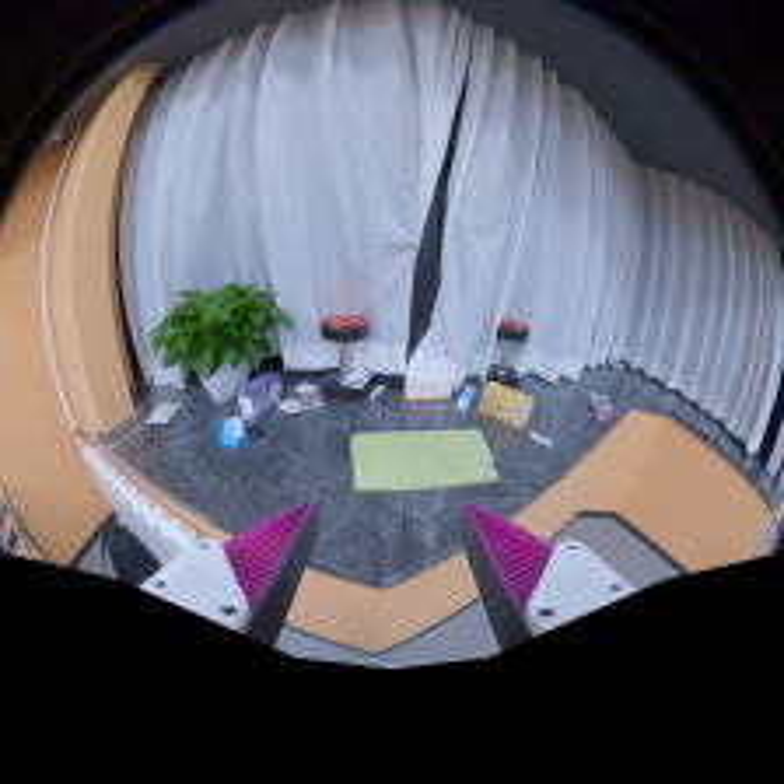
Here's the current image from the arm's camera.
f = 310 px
Which way should the wrist camera pan, left or right, to bring the potted green plant to the middle of the image?
Answer: left
If someone blew on the potted green plant from the side facing the middle of the photo, which way would it drift in the image, left or right?
Answer: left
